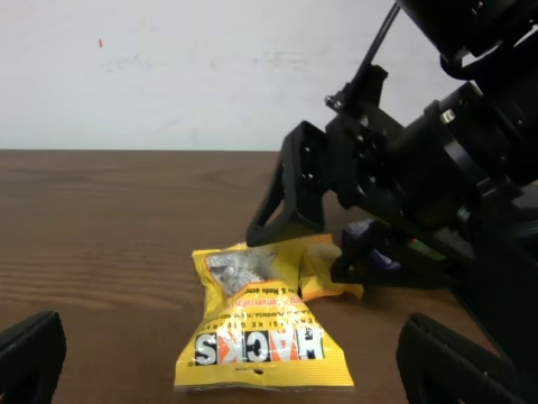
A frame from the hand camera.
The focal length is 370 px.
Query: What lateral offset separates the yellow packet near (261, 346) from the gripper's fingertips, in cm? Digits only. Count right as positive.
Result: +2
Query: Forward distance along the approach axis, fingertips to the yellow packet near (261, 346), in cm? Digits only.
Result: 11
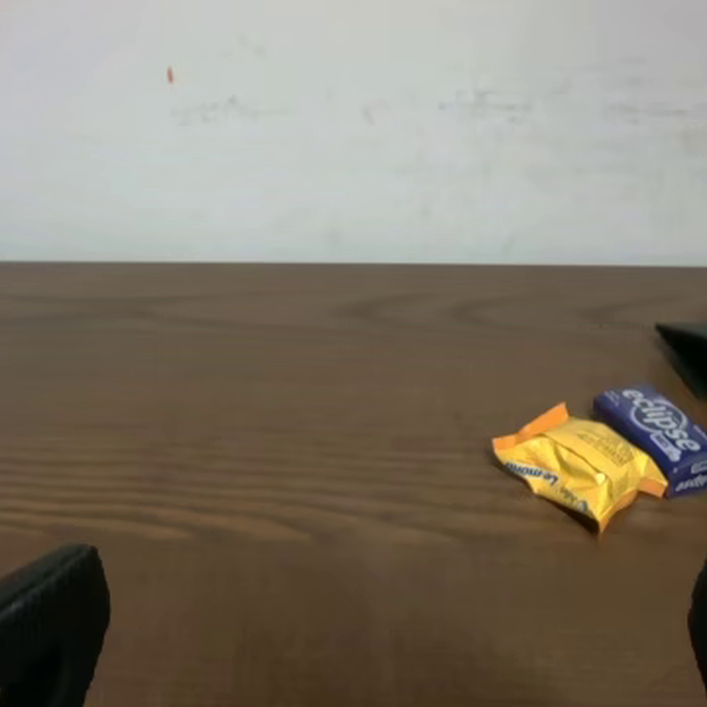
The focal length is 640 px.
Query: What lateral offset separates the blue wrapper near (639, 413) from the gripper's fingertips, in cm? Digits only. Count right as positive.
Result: +14
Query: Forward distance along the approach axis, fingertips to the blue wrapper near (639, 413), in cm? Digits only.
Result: 24
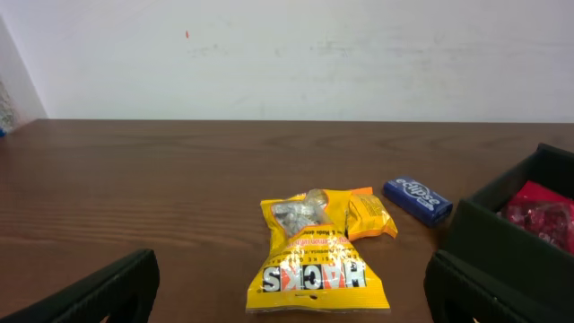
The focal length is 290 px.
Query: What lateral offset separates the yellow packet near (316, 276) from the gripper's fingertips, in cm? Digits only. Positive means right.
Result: +2
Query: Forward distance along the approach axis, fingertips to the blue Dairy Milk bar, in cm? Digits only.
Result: 23
